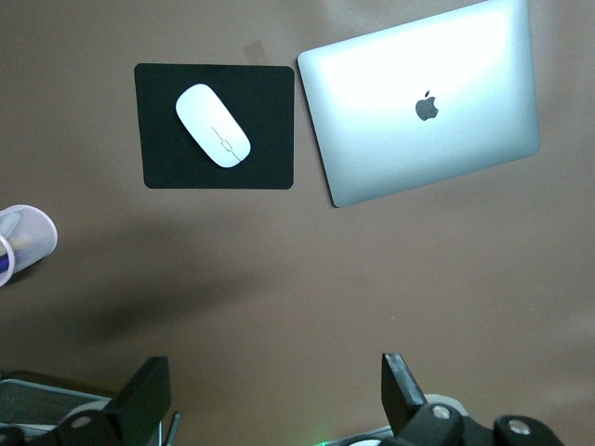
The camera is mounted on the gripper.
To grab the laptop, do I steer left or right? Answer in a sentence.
In the photo, the laptop is found to the right of the gripper.
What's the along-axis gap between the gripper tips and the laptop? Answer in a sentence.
The fingertips would draw even with the laptop after a forward move of 33.4 cm.
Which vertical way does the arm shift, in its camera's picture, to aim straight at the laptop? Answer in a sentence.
For the fingers to point right at the laptop, the wrist-cam view says move up.
